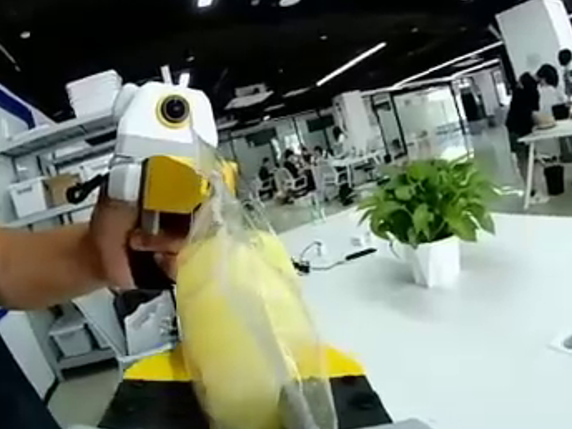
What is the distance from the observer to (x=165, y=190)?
0.152 metres

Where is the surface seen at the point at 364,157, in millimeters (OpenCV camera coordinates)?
(1311, -926, 5622)

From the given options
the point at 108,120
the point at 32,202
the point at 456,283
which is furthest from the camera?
the point at 108,120

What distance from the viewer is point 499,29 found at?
13.899 ft

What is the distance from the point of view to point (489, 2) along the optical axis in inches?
148.92

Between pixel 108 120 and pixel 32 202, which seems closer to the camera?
pixel 32 202

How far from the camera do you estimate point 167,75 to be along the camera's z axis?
2182 mm

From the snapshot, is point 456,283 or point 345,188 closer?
point 456,283

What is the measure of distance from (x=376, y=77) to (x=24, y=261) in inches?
241.08

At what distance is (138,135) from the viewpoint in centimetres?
22.5

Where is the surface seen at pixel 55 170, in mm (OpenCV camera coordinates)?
(-2417, -437, 3102)

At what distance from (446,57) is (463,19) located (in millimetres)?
883

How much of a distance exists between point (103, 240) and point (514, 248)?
1.025 m

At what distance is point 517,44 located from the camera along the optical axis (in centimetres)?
403.3

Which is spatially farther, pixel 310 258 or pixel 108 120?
pixel 108 120

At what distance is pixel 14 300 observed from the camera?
0.308 meters

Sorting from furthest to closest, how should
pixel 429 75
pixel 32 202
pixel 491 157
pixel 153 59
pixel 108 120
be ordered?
pixel 429 75 > pixel 491 157 > pixel 153 59 > pixel 108 120 > pixel 32 202

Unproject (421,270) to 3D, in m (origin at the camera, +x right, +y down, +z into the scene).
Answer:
(0.350, 0.145, 0.848)

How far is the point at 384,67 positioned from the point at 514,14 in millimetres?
2519

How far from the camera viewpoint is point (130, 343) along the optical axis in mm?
1273

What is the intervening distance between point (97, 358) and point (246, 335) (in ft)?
8.787

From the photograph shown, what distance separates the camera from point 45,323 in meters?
2.109

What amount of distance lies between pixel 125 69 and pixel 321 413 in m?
4.351
